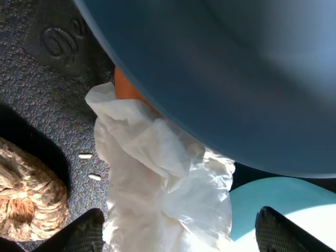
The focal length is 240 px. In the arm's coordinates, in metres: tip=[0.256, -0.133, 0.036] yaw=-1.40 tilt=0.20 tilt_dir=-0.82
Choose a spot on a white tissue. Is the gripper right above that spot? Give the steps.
White tissue: pixel (157, 186)
Going straight down, the gripper lands at: (179, 220)
Gap right in the picture ≈ -0.008 m
Gap up in the picture ≈ 0.022 m
Picture right, in the arm's axes = (cos(yaw), sin(yaw)) = (cos(-1.40), sin(-1.40)) = (0.170, -0.985)
Picture up, in the arm's axes = (-sin(yaw), cos(yaw)) = (0.985, 0.170)
Move = gap right × picture right + gap up × picture up = -0.008 × (0.170, -0.985) + 0.022 × (0.985, 0.170) = (0.020, 0.012) m
Target = tip + move = (0.256, -0.133) + (0.020, 0.012) = (0.276, -0.121) m
Distance to move = √(0.020² + 0.012²) = 0.023 m
Lined up (within 0.02 m)? 0.023 ≥ 0.02, so no
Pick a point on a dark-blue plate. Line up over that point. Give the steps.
Dark-blue plate: pixel (277, 75)
Going straight down, the gripper lands at: (179, 220)
Gap right in the picture ≈ 0.057 m
Gap up in the picture ≈ 0.052 m
Picture right, in the arm's axes = (cos(yaw), sin(yaw)) = (cos(-1.40), sin(-1.40)) = (0.170, -0.985)
Picture up, in the arm's axes = (-sin(yaw), cos(yaw)) = (0.985, 0.170)
Move = gap right × picture right + gap up × picture up = 0.057 × (0.170, -0.985) + 0.052 × (0.985, 0.170) = (0.061, -0.047) m
Target = tip + move = (0.256, -0.133) + (0.061, -0.047) = (0.317, -0.180) m
Distance to move = √(0.061² + (-0.047)²) = 0.077 m
Already lined up (within 0.02 m)? 0.077 ≥ 0.02, so no
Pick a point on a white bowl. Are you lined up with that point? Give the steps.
White bowl: pixel (313, 223)
Going straight down, the gripper lands at: (179, 220)
Gap right in the picture ≈ 0.061 m
Gap up in the picture ≈ -0.007 m
Picture right, in the arm's axes = (cos(yaw), sin(yaw)) = (cos(-1.40), sin(-1.40)) = (0.170, -0.985)
Picture up, in the arm's axes = (-sin(yaw), cos(yaw)) = (0.985, 0.170)
Move = gap right × picture right + gap up × picture up = 0.061 × (0.170, -0.985) + (-0.007) × (0.985, 0.170) = (0.003, -0.061) m
Target = tip + move = (0.256, -0.133) + (0.003, -0.061) = (0.259, -0.194) m
Distance to move = √(0.003² + (-0.061)²) = 0.061 m
Lined up (within 0.02 m)? 0.061 ≥ 0.02, so no
